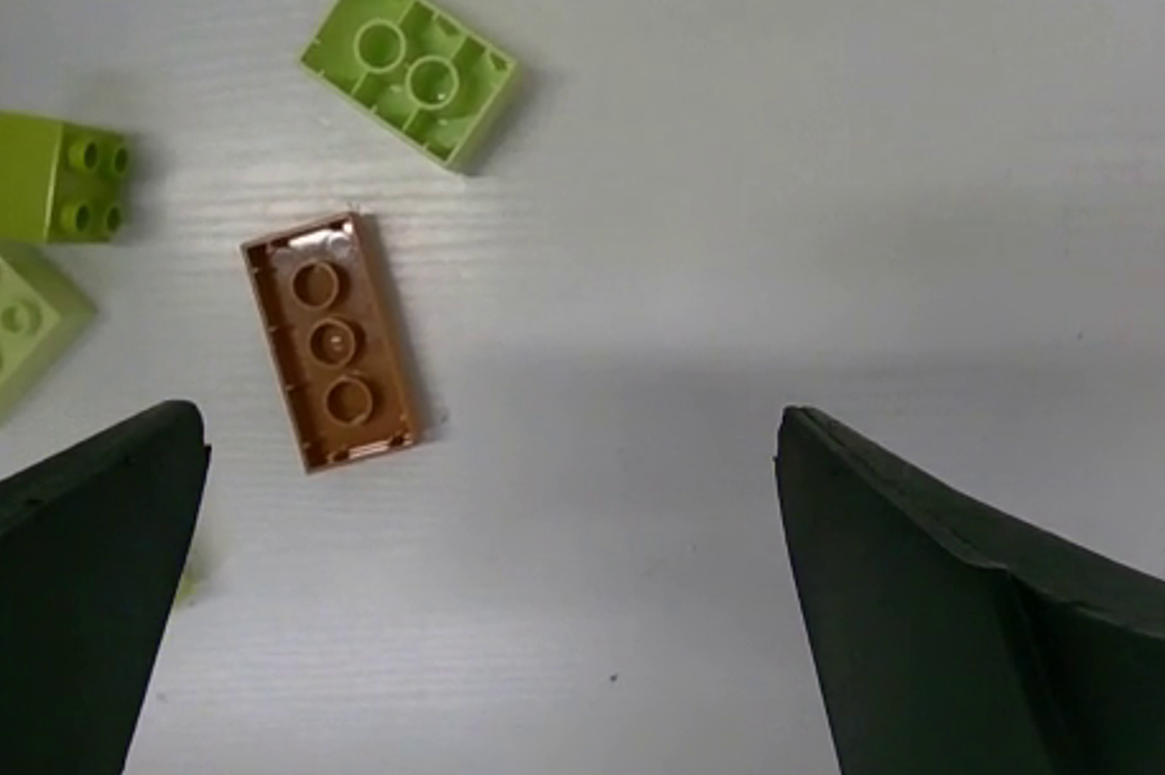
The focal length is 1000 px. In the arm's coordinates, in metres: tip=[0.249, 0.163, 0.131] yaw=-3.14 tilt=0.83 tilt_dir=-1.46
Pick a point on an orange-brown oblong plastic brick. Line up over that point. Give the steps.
Orange-brown oblong plastic brick: at (330, 342)
Where the gripper would land: (561, 352)
Offset right in the picture ≈ -0.061 m
Offset up in the picture ≈ 0.003 m
Picture right, in the arm's axes = (cos(yaw), sin(yaw)) = (cos(-3.14), sin(-3.14)) = (-1.000, -0.002)
Picture up, in the arm's axes = (-sin(yaw), cos(yaw)) = (0.002, -1.000)
Move = offset right * picture right + offset up * picture up = -0.061 * (-1.000, -0.002) + 0.003 * (0.002, -1.000) = (0.061, -0.003) m
Goal = tip + move = (0.249, 0.163) + (0.061, -0.003) = (0.310, 0.160) m
Distance to move = sqrt(0.061^2 + (-0.003)^2) = 0.061 m
Lined up to begin with (within 0.02 m)? 0.061 >= 0.02, so no
